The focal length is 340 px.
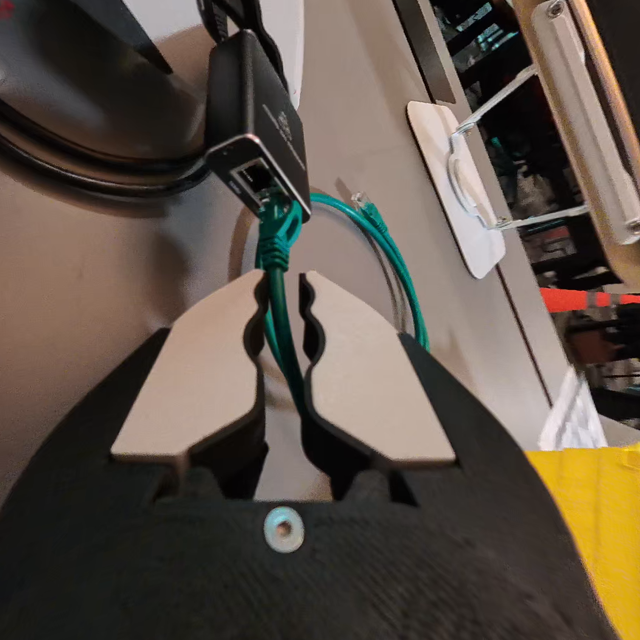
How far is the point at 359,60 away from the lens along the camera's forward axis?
33.3cm

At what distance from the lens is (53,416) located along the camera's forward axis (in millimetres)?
114

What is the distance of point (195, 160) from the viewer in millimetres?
171

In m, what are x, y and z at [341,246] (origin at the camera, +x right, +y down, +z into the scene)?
(0.014, -0.056, 0.253)

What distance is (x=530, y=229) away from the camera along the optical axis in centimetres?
378.2

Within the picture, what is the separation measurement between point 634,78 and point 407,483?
393 mm

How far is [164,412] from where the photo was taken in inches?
2.79

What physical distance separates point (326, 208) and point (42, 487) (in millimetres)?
227

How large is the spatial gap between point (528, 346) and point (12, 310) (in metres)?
0.569

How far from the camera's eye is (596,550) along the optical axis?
0.250 m

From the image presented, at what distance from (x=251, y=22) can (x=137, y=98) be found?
0.222 feet

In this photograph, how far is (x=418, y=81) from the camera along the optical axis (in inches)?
17.25

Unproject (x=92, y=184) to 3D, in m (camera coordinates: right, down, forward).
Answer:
(-0.095, -0.057, 0.129)

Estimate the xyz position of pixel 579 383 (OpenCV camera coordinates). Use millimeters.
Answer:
(446, 104, 661)

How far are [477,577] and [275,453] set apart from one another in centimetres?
14.0

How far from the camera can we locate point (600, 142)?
11.57 inches

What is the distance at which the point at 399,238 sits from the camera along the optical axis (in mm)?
318

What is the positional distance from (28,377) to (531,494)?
0.474 feet
